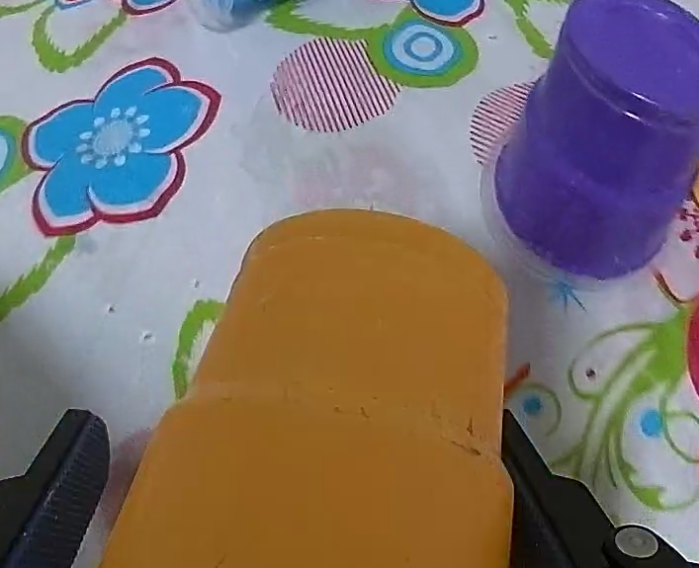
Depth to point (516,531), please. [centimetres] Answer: Approximately 9.3 centimetres
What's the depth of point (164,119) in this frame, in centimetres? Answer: Approximately 23.9 centimetres
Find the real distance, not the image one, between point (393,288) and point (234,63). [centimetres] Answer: Approximately 19.5 centimetres
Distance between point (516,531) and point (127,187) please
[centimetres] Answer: Approximately 19.0 centimetres
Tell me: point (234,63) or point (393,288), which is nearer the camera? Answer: Point (393,288)
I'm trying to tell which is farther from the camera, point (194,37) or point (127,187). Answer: Point (194,37)
